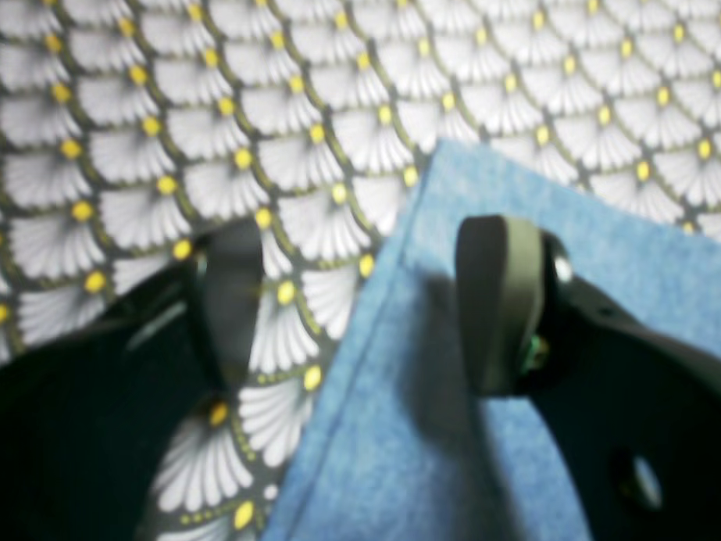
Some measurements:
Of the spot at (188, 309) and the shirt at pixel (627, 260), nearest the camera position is the spot at (188, 309).
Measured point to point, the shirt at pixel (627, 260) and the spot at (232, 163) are 141 millimeters apart.
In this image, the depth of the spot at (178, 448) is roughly 117 millimeters.
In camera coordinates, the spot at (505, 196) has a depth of 151 millimeters.
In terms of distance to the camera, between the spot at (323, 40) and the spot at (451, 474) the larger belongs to the spot at (323, 40).
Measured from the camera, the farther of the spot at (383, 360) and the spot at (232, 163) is the spot at (232, 163).
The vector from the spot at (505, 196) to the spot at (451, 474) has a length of 93 millimeters.
